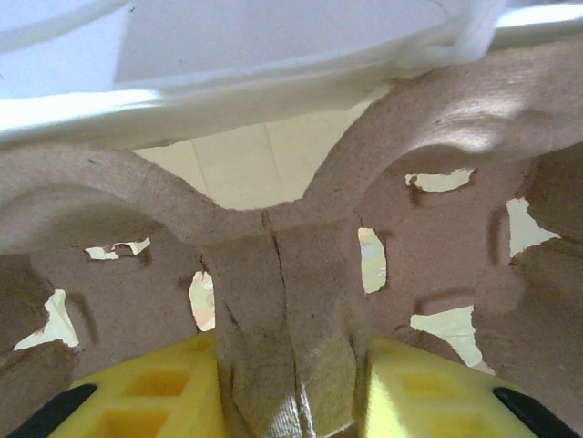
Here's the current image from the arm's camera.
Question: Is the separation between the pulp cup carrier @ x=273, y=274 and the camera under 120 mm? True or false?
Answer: true

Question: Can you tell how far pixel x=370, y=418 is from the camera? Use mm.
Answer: 70 mm

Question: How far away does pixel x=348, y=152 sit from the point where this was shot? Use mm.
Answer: 62 mm

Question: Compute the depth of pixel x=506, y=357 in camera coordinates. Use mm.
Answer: 119 mm

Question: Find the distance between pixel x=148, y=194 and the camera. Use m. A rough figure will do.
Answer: 0.06 m

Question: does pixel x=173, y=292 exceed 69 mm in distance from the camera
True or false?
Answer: true

